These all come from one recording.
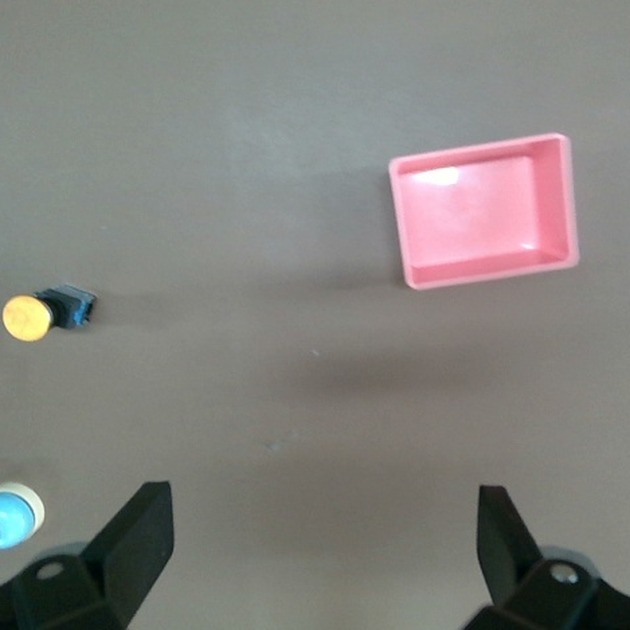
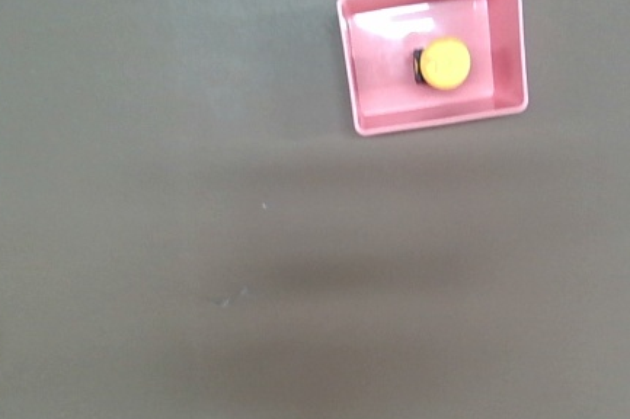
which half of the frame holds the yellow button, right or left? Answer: right
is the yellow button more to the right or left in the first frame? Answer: left
